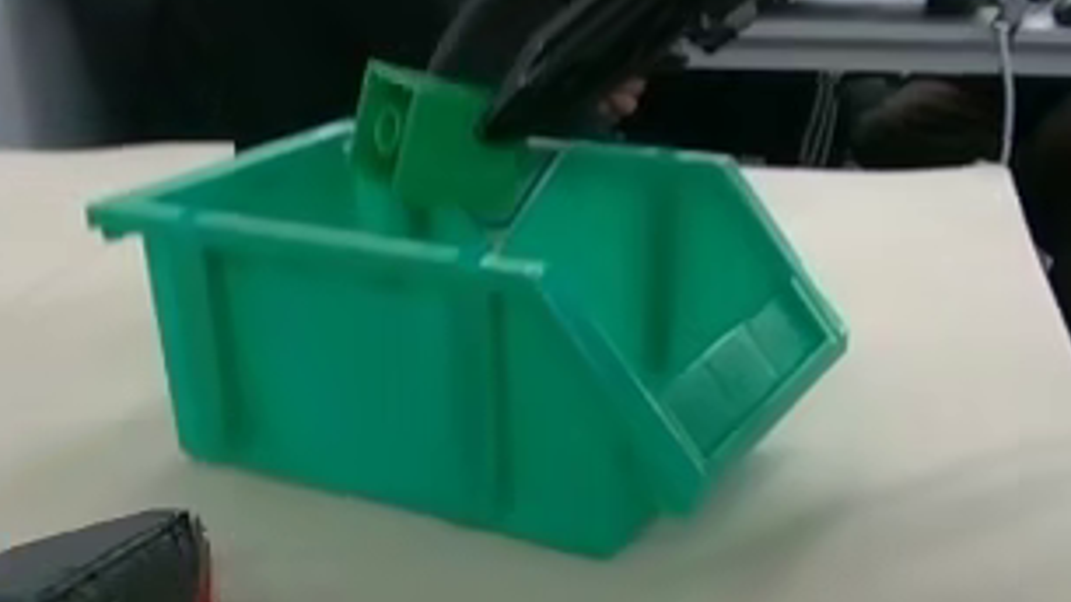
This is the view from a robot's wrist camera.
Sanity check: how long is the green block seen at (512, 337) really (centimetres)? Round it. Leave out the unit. 21
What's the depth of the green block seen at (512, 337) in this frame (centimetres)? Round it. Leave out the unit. 34
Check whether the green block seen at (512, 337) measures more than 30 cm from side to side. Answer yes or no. no
